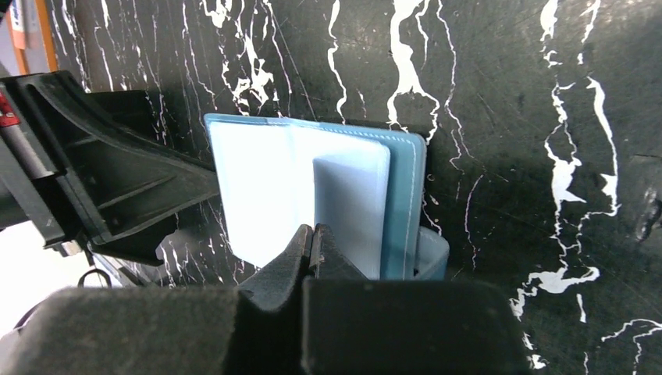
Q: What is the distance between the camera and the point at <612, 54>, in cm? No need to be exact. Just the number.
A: 10
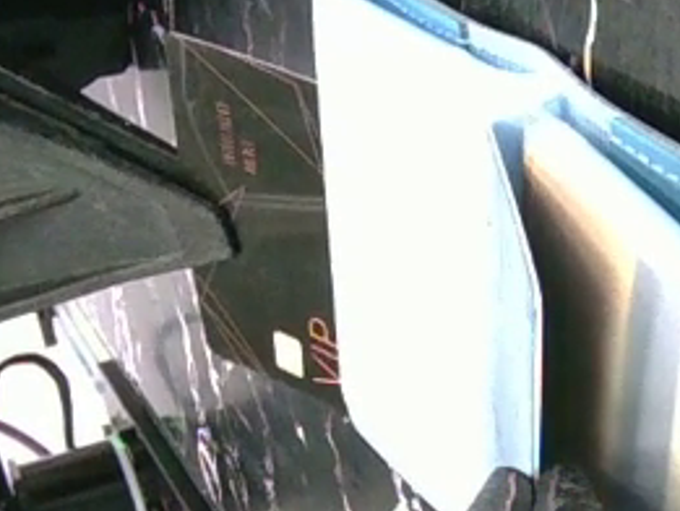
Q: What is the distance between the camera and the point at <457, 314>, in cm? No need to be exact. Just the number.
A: 19
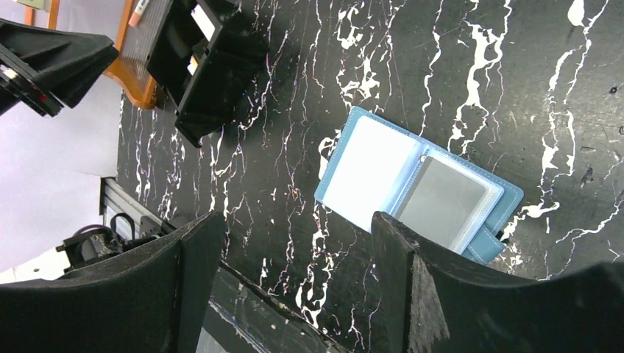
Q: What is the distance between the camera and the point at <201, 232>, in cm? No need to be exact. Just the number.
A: 12
